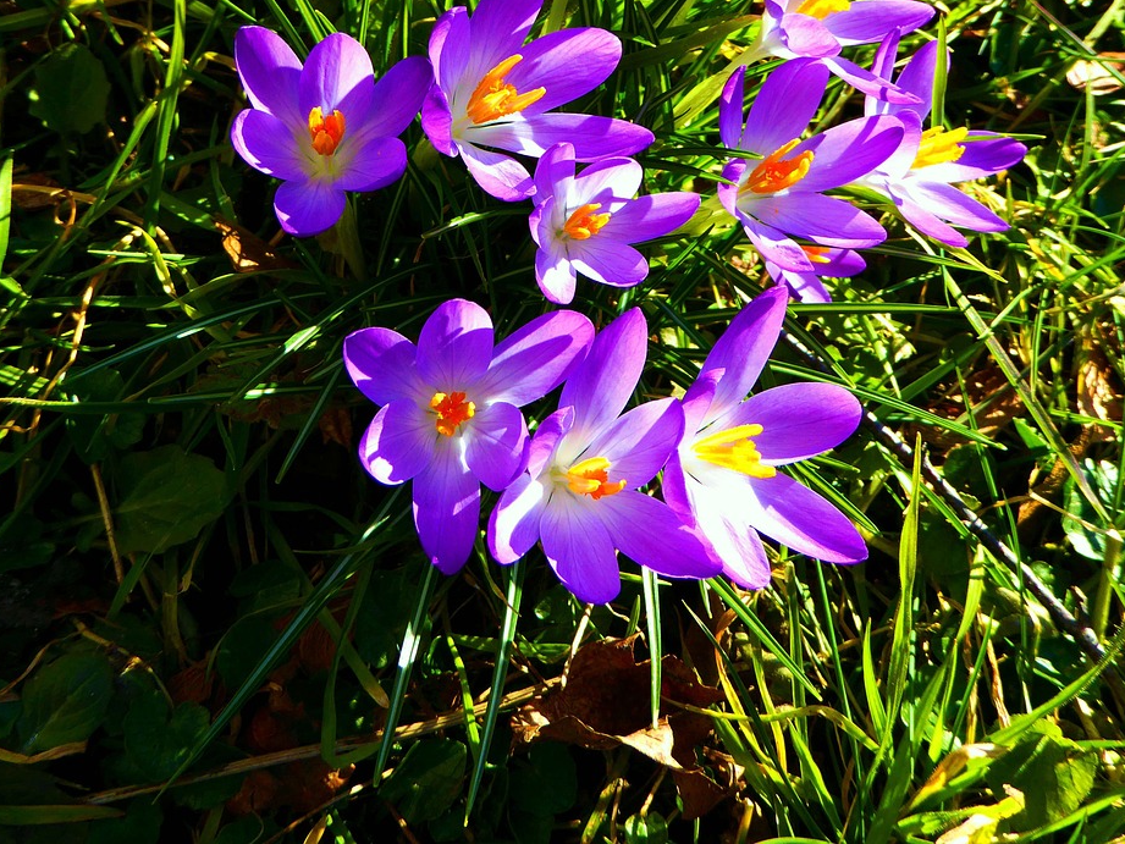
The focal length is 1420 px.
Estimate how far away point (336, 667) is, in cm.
27.3
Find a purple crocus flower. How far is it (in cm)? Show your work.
Location: (760, 452)
Opposite edges: (744, 308), (770, 580)
Apparent span = sqrt((770 - 744)^2 + (580 - 308)^2) = 273 px
Actual span: about 4.9 cm
Depth = focal length * actual span / apparent span = 1420 * 4.9 / 273 = 25.5 cm
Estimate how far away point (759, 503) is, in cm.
25.7
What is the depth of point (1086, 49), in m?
0.387
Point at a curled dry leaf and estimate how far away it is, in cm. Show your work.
Location: (629, 715)
Opposite edges: (553, 689), (727, 789)
Apparent span = sqrt((727 - 553)^2 + (789 - 689)^2) = 201 px
Actual span: about 4.0 cm
Depth = focal length * actual span / apparent span = 1420 * 4.0 / 201 = 28.3 cm
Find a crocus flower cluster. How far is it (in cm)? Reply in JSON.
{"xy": [601, 203], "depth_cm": 25.2}
